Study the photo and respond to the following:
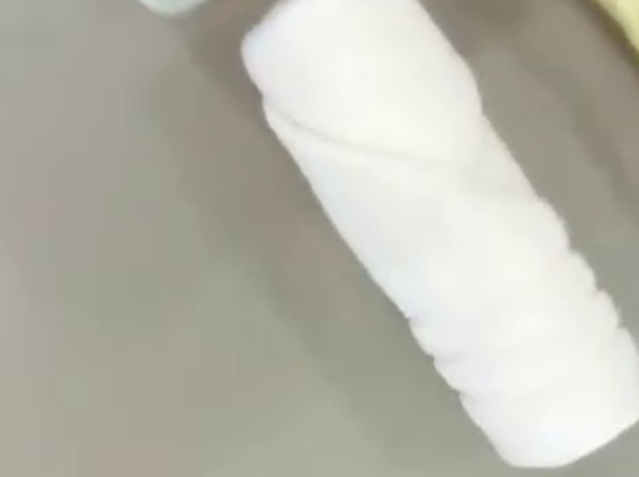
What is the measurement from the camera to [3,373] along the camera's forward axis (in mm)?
360

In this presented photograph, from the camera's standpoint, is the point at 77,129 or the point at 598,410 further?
the point at 77,129

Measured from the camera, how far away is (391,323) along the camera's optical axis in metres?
0.355

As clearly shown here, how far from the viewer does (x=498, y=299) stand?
0.948 feet

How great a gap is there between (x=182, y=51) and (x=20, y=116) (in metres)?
0.083

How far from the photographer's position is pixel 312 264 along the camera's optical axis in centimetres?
35.6

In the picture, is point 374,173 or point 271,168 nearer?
point 374,173

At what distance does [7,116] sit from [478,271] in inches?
9.12

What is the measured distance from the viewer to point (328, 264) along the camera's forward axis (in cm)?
35.5

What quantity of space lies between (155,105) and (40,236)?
0.266 feet

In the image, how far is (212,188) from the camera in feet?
1.171

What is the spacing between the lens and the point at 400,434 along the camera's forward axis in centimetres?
35.5

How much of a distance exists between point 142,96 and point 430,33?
13.7 centimetres

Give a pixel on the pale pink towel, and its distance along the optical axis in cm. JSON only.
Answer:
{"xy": [443, 208], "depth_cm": 28.9}

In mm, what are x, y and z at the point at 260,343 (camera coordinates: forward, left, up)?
(356, 27, -47)

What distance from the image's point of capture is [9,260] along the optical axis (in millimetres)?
360

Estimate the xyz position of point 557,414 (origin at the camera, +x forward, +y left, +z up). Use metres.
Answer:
(0.291, -0.092, -0.067)
